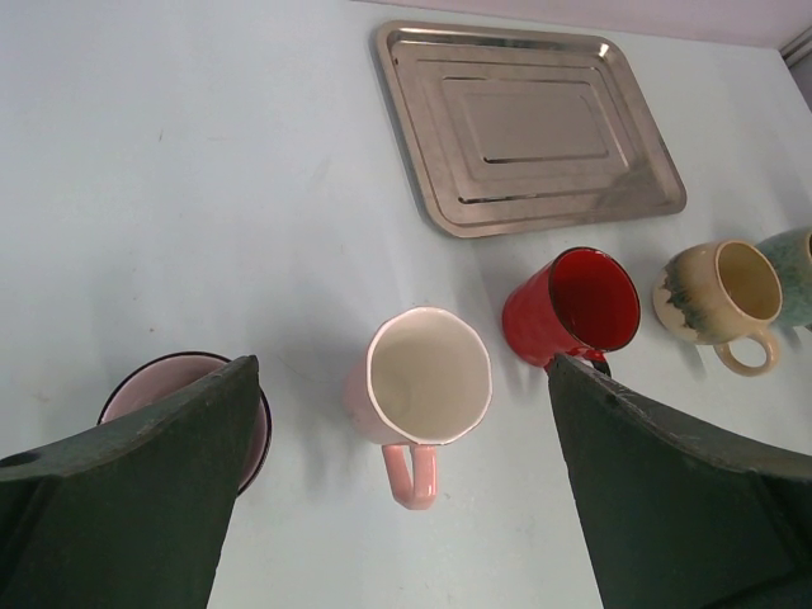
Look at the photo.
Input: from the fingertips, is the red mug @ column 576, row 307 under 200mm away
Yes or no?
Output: no
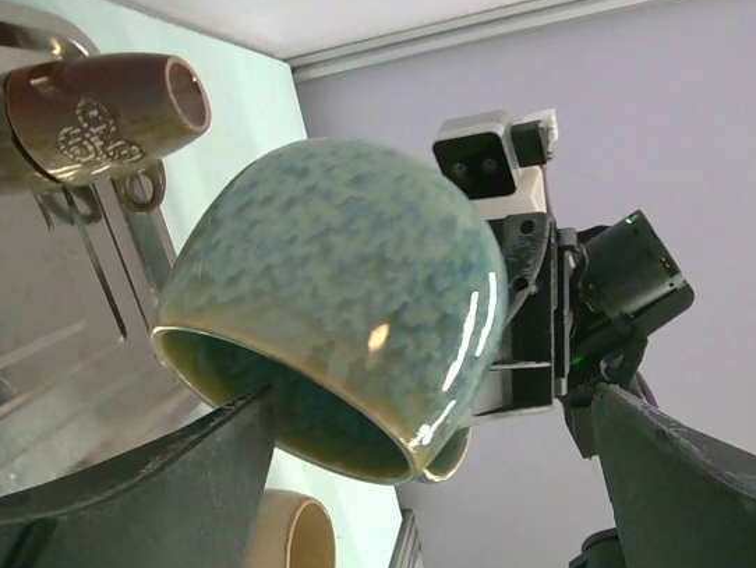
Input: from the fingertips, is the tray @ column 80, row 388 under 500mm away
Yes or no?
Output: yes
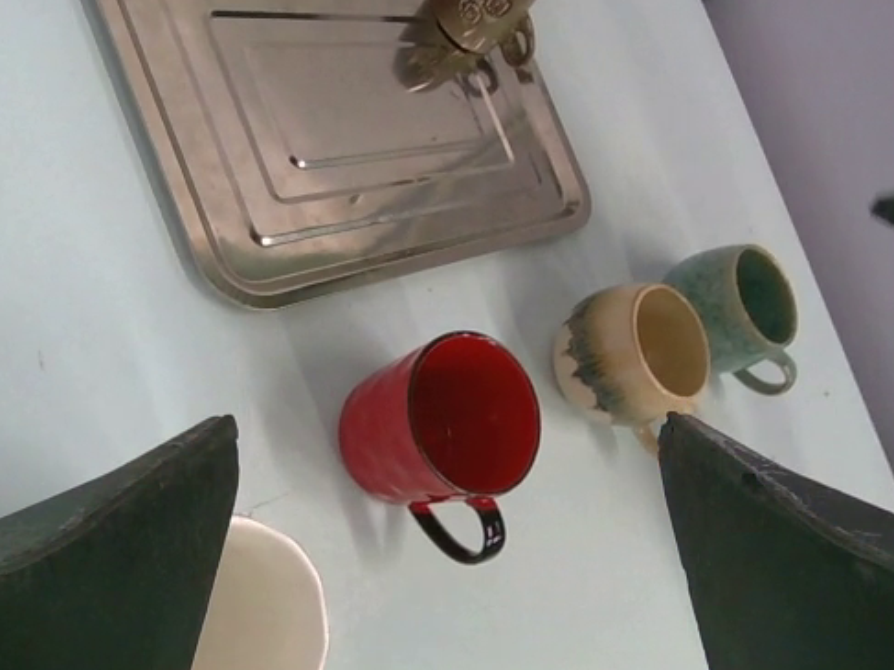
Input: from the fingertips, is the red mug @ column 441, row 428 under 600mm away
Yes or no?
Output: yes
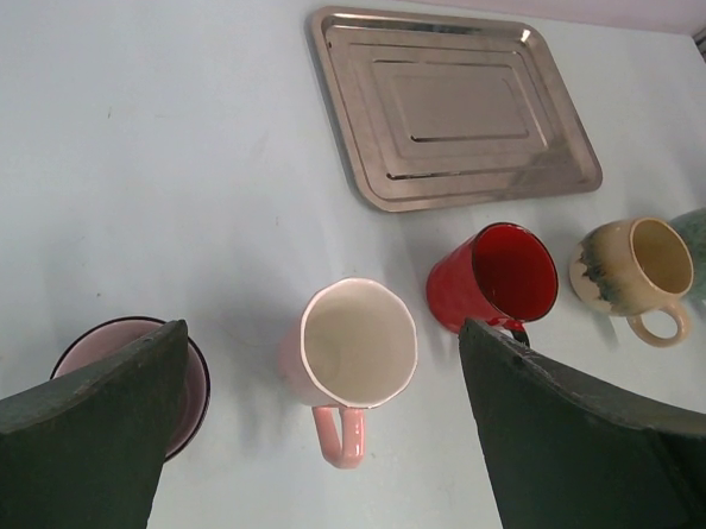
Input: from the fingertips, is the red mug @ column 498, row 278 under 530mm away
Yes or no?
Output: yes
